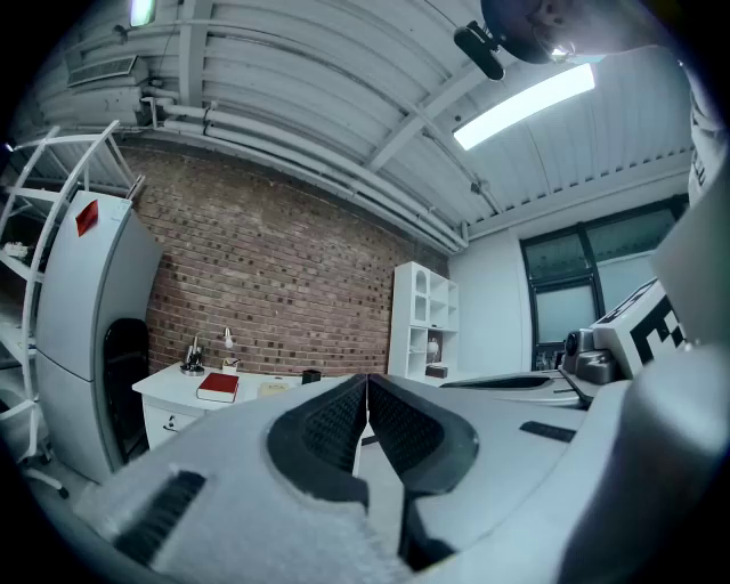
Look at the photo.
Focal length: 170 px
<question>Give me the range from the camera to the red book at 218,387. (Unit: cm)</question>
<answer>58.7 centimetres</answer>
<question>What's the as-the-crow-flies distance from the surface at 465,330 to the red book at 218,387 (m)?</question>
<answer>2.598 metres</answer>
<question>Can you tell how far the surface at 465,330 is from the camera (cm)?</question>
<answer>216.1 centimetres</answer>
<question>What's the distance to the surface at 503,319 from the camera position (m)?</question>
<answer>1.810 metres</answer>
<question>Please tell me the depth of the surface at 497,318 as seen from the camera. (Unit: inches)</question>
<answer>73.6 inches</answer>
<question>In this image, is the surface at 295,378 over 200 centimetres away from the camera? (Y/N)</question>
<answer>N</answer>
